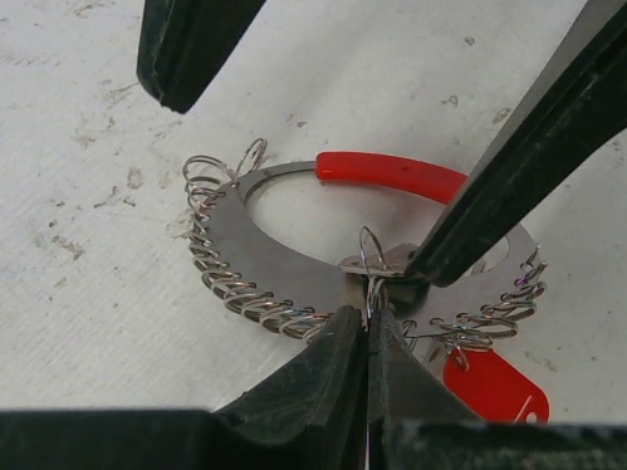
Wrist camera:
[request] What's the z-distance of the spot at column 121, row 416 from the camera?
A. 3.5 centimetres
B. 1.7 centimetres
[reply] A.
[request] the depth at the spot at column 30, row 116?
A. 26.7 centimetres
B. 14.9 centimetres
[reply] A.
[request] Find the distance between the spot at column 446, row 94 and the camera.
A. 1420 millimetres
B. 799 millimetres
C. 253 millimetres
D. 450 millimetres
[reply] C.
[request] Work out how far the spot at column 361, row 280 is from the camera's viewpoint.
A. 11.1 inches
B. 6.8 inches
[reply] B.
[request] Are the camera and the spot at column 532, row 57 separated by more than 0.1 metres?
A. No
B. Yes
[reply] B.
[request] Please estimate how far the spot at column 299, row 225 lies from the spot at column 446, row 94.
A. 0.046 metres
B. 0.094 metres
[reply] B.
